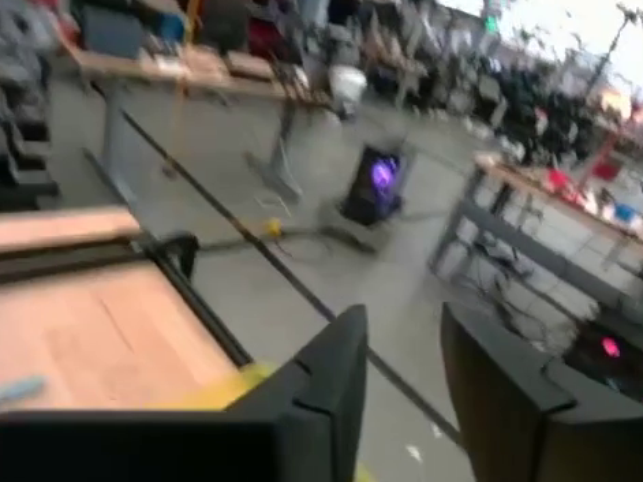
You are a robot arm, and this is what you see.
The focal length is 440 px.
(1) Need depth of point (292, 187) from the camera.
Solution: 3.29 m
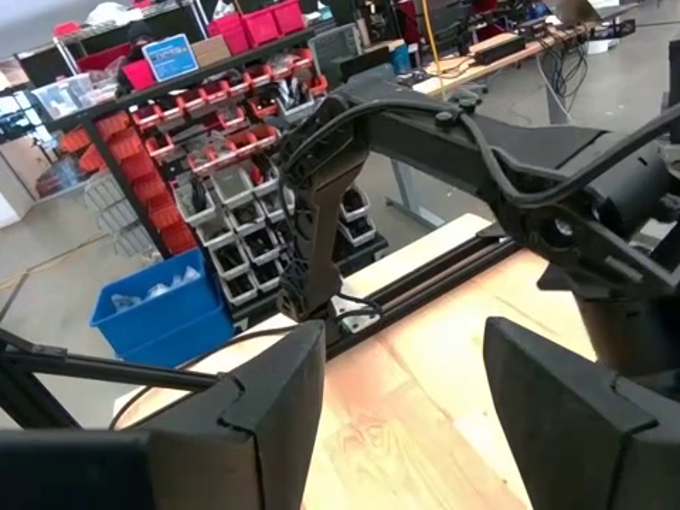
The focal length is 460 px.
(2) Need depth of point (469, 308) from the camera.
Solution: 0.68 m
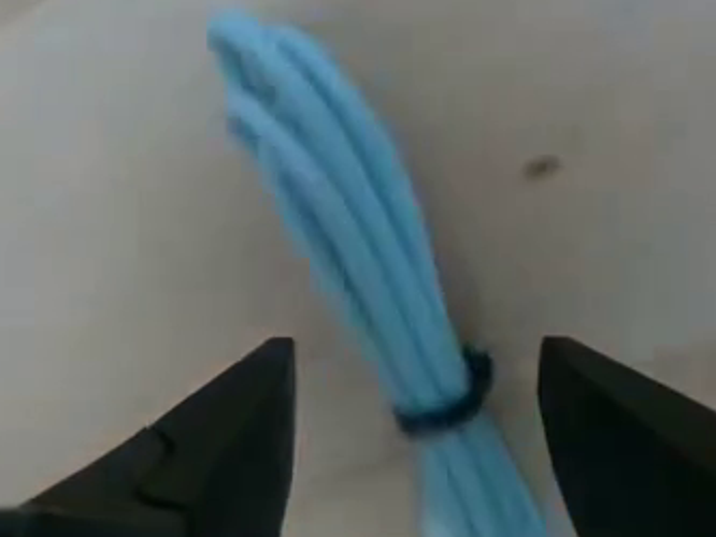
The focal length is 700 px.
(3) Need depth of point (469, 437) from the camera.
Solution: 0.11 m
